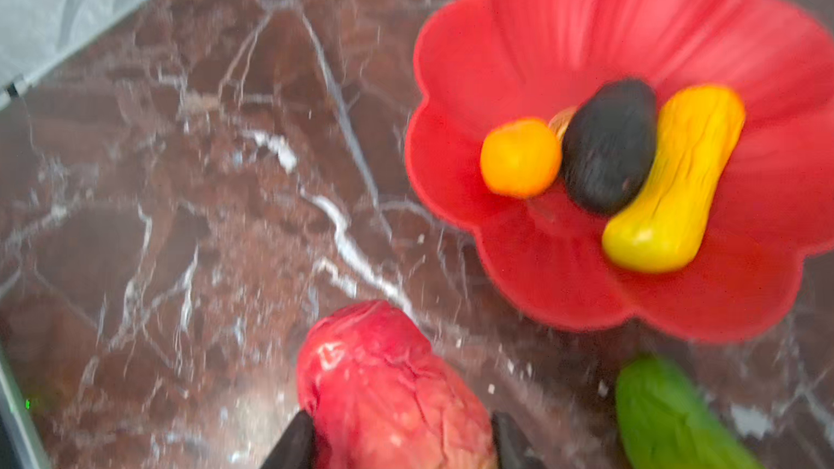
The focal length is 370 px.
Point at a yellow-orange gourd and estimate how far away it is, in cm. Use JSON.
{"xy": [654, 234], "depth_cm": 20.2}
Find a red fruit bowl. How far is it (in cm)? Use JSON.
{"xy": [578, 18], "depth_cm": 27.5}
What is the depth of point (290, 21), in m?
0.33
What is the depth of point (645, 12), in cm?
26.3
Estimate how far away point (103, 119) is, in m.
0.32
